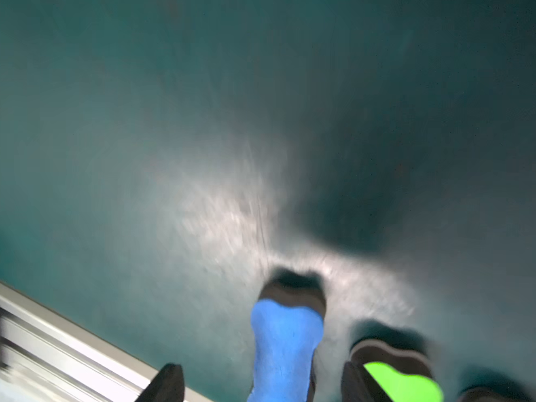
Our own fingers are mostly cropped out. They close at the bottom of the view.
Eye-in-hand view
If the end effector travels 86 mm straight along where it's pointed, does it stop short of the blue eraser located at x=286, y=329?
no
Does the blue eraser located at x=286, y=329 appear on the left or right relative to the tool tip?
To grasp the blue eraser located at x=286, y=329, the jaws have to slide right.
